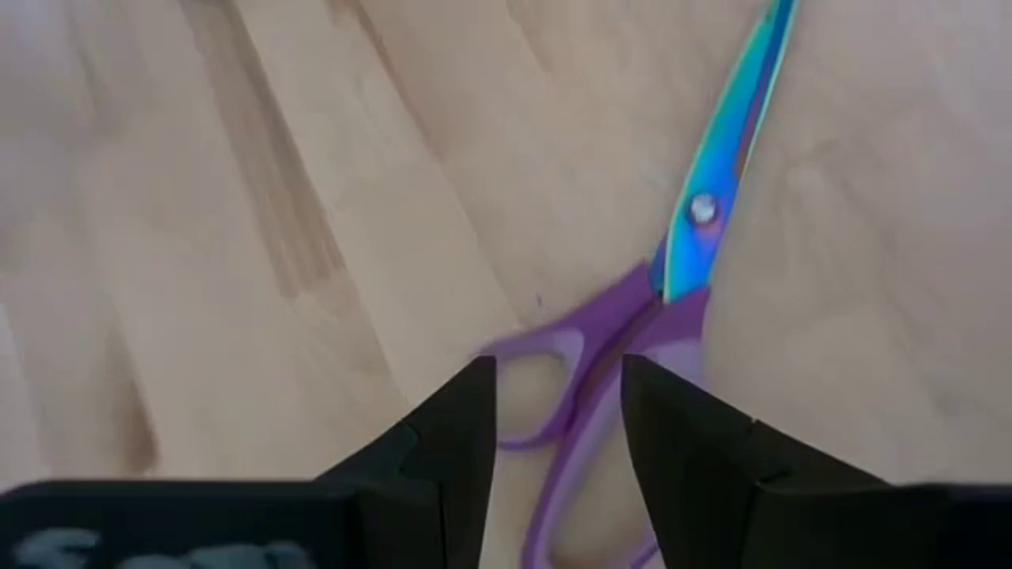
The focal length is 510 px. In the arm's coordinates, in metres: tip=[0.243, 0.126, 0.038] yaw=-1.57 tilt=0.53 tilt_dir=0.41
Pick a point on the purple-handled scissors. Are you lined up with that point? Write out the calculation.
Purple-handled scissors: at (634, 342)
Going straight down, the gripper lands at: (580, 368)
Gap right in the picture ≈ 0.017 m
Gap up in the picture ≈ 0.008 m
Picture right, in the arm's axes = (cos(yaw), sin(yaw)) = (cos(-1.57), sin(-1.57)) = (0.001, -1.000)
Picture up, in the arm's axes = (-sin(yaw), cos(yaw)) = (1.000, 0.001)
Move = gap right * picture right + gap up * picture up = 0.017 * (0.001, -1.000) + 0.008 * (1.000, 0.001) = (0.008, -0.017) m
New position = tip + move = (0.243, 0.126) + (0.008, -0.017) = (0.251, 0.109) m
Distance to move = sqrt(0.008^2 + (-0.017)^2) = 0.019 m
Lined up (within 0.02 m)? 0.019 < 0.02, so yes
